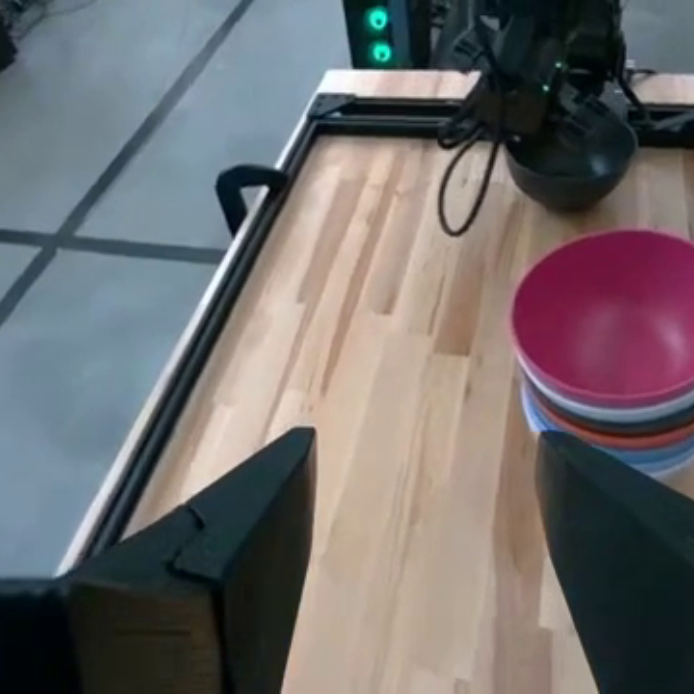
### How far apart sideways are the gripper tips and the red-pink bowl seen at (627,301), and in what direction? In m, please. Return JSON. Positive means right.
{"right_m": 0.179}

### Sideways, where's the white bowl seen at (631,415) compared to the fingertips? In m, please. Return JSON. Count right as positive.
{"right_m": 0.146}

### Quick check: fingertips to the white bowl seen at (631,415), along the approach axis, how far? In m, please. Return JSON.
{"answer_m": 0.257}

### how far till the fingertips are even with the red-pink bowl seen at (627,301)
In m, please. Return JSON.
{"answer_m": 0.368}

